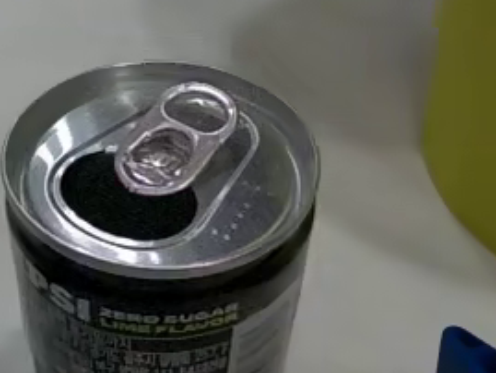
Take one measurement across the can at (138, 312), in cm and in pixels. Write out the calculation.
True span ≈ 4.9 cm
Edges: (25, 330), (300, 287)
Span in pixels = √((300 - 25)² + (330 - 287)²) = 278 px
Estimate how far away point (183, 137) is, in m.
0.12
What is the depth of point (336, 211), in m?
0.26
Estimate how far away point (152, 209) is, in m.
0.11
